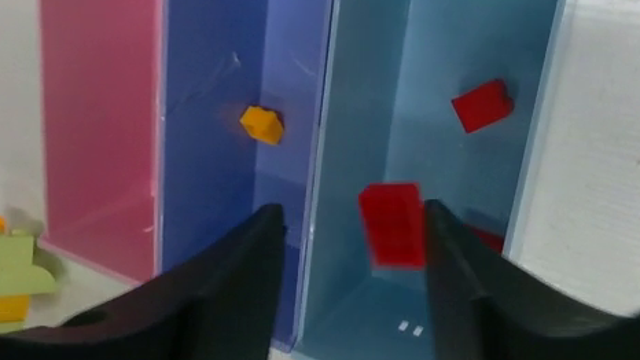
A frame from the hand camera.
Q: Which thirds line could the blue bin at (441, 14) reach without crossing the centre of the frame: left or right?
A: right
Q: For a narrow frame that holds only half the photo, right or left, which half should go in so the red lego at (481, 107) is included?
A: right
